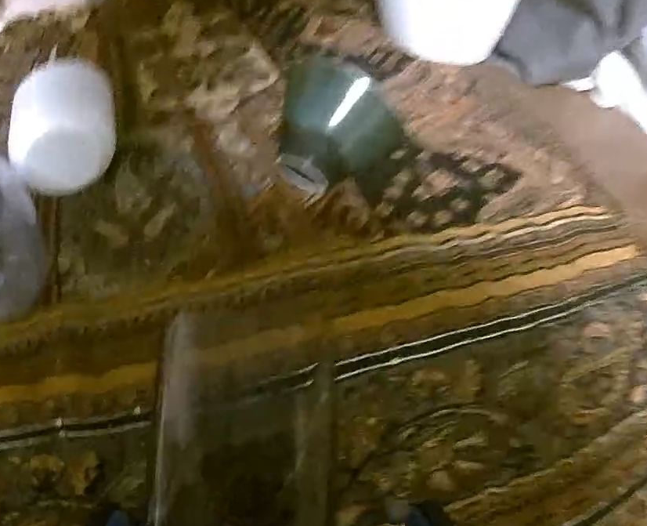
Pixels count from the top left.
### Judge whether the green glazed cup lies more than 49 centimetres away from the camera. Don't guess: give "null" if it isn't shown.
No.

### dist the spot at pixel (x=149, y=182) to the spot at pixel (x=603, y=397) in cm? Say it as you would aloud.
Twenty-eight centimetres.

